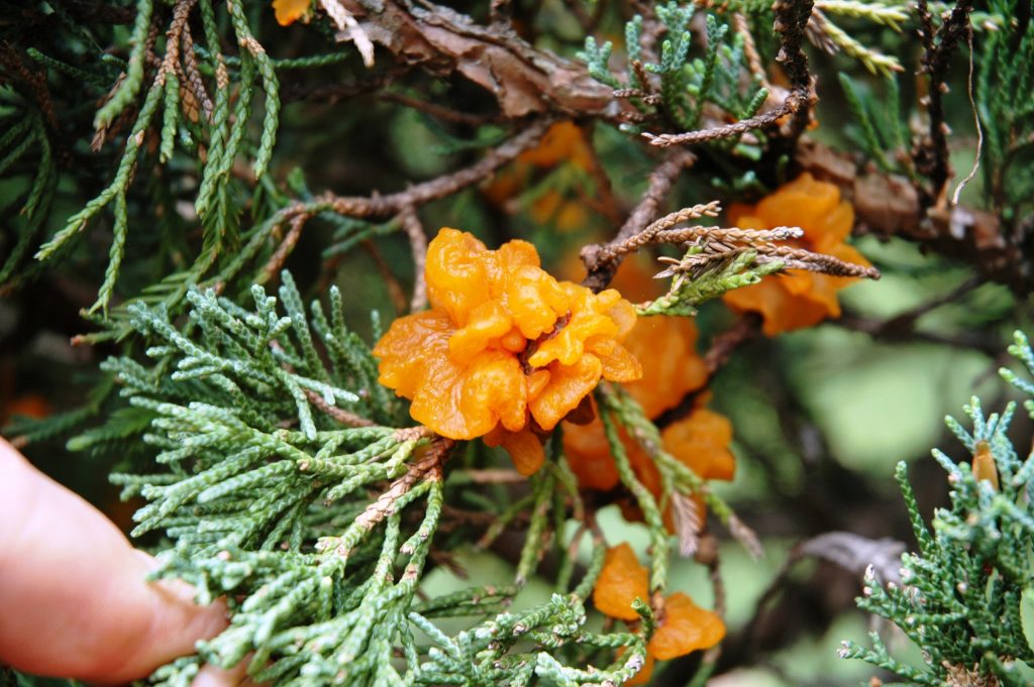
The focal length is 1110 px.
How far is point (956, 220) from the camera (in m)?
0.18
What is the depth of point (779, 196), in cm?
16.6
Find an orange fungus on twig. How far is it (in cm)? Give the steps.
Location: (504, 346)
Endpoints: (376, 346), (623, 346)
Apparent span = 623 - 376 = 247 px
Physical span ≈ 3.1 cm
Depth = focal length · physical span / apparent span = 1110 · 3.1 / 247 = 13.9 cm
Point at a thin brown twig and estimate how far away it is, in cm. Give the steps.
Location: (725, 128)
Endpoints: (650, 144), (795, 110)
Apparent span = √((795 - 650)² + (144 - 110)²) = 149 px
Physical span ≈ 1.9 cm
Depth = focal length · physical span / apparent span = 1110 · 1.9 / 149 = 14.2 cm
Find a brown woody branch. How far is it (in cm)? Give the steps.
Location: (635, 221)
Endpoints: (586, 285), (686, 152)
Apparent span = √((686 - 586)² + (285 - 152)²) = 166 px
Physical span ≈ 2.4 cm
Depth = focal length · physical span / apparent span = 1110 · 2.4 / 166 = 16.0 cm
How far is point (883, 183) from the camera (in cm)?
18.1
